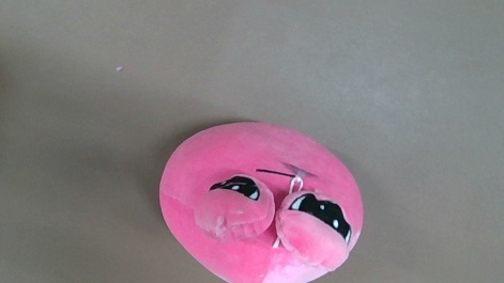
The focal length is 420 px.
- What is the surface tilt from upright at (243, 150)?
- 35°
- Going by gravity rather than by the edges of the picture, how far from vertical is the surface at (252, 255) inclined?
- 66°
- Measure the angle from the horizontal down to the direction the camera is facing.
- 83°
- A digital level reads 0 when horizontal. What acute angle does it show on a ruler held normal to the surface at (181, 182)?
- 42°
